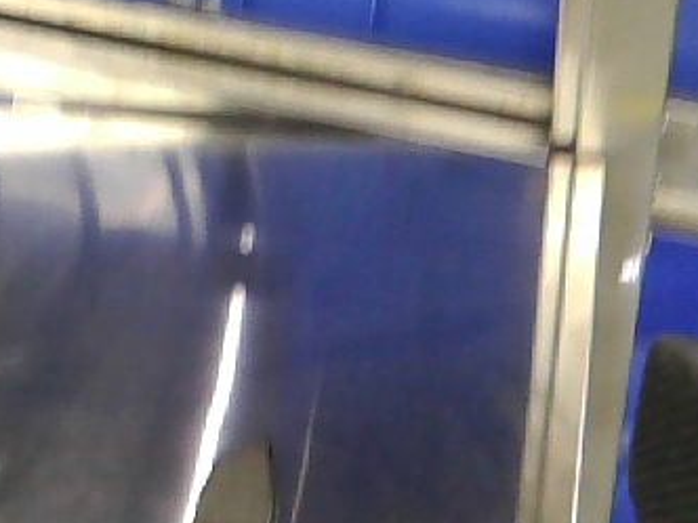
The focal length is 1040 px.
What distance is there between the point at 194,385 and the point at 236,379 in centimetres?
2.1

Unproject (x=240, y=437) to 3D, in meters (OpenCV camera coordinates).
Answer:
(-0.052, 0.083, 0.502)

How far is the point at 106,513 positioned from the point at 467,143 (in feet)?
1.192

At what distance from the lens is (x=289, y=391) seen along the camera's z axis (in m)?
0.524

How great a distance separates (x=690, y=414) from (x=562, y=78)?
555 mm

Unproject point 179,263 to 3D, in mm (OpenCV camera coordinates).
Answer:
(-99, 2, 606)

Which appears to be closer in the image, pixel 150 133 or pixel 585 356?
pixel 585 356

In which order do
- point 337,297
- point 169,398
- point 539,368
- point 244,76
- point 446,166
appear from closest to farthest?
point 169,398
point 539,368
point 337,297
point 446,166
point 244,76

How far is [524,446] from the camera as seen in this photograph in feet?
1.620

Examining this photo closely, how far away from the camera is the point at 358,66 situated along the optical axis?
2.361 feet

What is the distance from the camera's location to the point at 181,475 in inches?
17.72

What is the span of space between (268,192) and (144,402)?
0.700ft

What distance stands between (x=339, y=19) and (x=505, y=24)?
120 millimetres

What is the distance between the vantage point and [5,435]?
0.471 m

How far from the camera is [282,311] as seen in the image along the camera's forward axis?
570 millimetres

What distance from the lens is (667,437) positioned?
11.8 centimetres

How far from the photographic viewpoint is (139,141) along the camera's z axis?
70.9cm

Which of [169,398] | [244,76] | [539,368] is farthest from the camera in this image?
[244,76]

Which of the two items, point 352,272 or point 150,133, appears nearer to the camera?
point 352,272

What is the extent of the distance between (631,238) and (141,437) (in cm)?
36.9

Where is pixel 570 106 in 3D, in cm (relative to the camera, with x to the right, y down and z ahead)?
(13.7, -9.7, 65.3)

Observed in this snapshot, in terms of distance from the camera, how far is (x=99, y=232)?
630 millimetres

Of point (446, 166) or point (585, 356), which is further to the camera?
point (446, 166)
